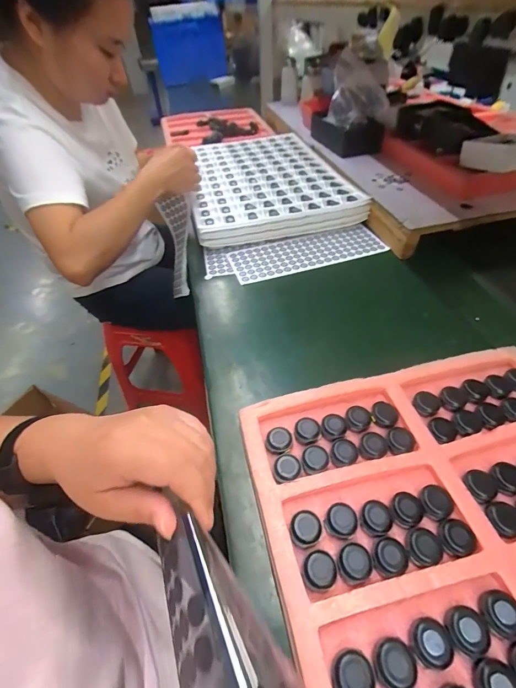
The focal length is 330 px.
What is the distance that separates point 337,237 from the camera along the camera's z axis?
66.3 cm

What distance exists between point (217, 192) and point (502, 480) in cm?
70.7

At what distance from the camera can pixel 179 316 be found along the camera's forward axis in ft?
3.11

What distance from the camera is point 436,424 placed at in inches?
14.38

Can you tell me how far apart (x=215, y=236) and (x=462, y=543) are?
1.902 feet

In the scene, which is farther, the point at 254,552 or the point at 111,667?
the point at 254,552

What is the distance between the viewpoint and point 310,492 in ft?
1.07

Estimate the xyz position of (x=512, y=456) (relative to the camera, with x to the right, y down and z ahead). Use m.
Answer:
(0.263, 0.116, 0.337)

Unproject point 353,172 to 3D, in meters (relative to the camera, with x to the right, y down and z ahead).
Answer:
(0.217, -0.389, 0.740)

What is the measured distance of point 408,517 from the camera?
301 mm

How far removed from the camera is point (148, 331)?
3.165ft

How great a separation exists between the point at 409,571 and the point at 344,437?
12.7cm

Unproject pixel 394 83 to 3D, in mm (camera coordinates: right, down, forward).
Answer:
(436, -832, 1043)

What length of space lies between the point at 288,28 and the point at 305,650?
2051 millimetres

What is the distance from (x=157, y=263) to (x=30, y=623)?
82.6cm

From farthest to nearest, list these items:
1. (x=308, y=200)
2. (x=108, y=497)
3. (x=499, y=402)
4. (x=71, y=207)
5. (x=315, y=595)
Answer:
(x=308, y=200) → (x=71, y=207) → (x=499, y=402) → (x=315, y=595) → (x=108, y=497)

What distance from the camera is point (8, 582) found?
0.20m

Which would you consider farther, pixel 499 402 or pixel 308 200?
pixel 308 200

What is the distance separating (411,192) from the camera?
652mm

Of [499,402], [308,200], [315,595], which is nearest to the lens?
[315,595]

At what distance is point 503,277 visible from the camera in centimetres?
64.4

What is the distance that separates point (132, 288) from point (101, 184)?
0.29 meters
